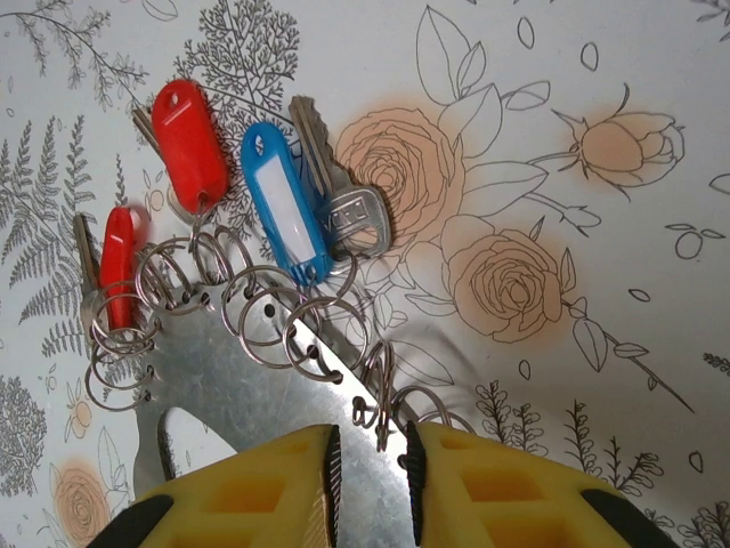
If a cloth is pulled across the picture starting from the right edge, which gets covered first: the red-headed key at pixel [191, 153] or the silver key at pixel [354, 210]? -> the silver key
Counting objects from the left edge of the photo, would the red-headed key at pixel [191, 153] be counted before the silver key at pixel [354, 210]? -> yes
